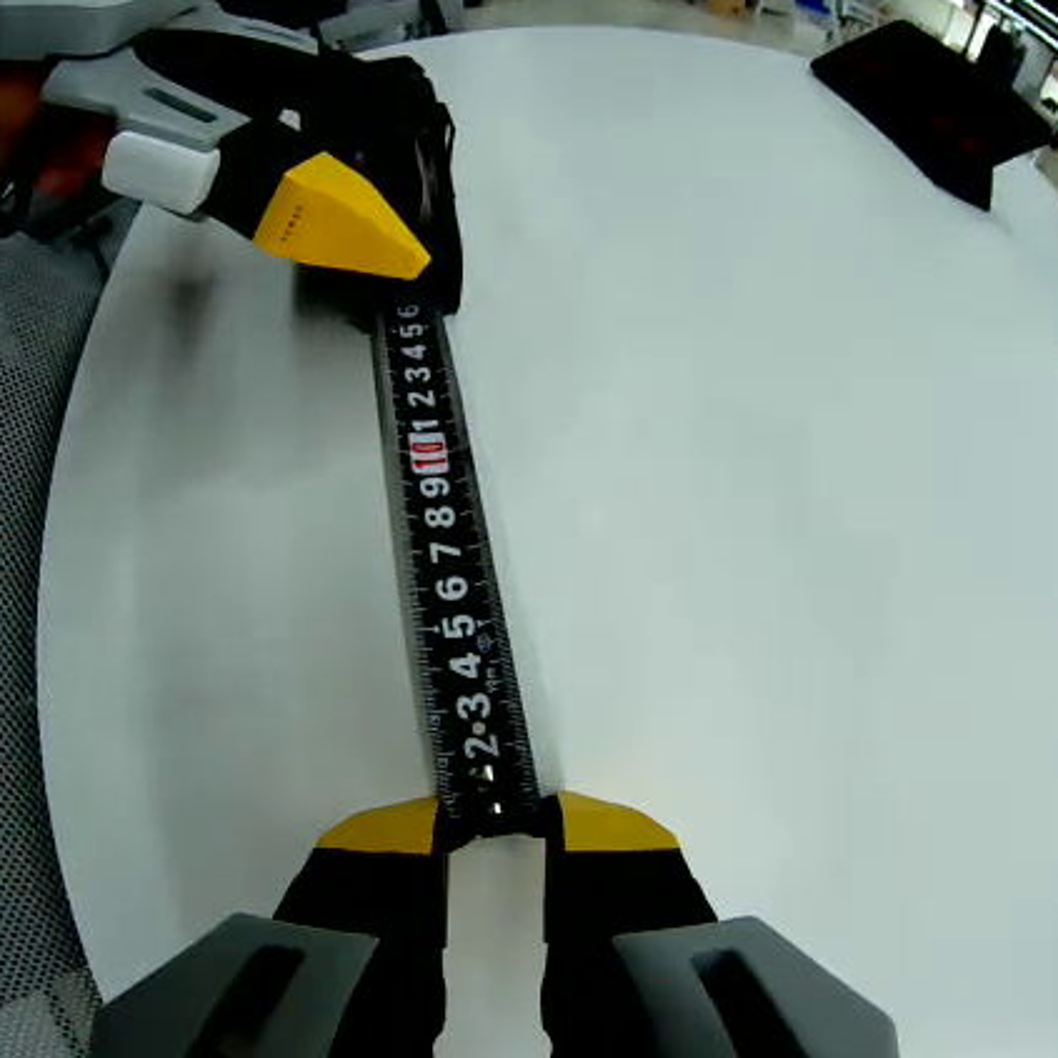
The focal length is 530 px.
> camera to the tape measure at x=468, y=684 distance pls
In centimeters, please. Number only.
11.7
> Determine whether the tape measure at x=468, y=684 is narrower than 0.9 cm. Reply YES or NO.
NO
